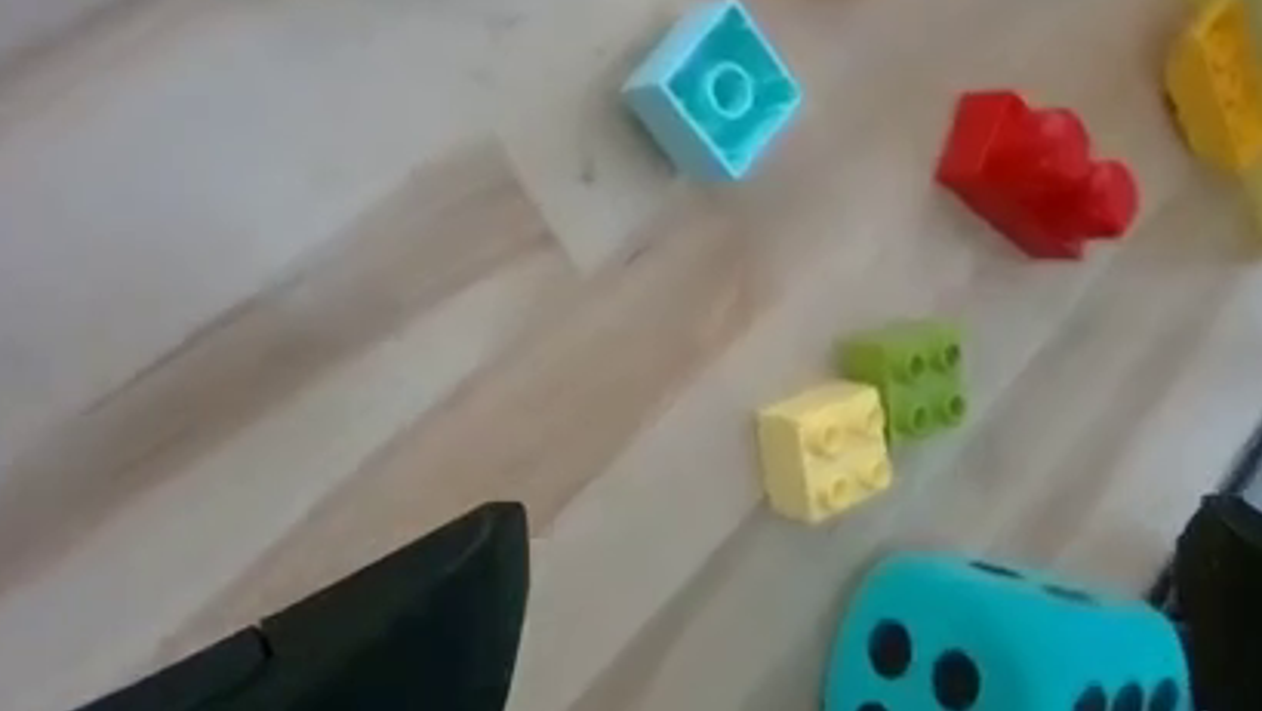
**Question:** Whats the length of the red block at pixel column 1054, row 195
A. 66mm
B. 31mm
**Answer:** A.

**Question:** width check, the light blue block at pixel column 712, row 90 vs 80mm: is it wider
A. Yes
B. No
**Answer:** B.

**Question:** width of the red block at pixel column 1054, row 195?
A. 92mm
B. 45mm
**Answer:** B.

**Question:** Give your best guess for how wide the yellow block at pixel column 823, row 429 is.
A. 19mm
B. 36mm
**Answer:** B.

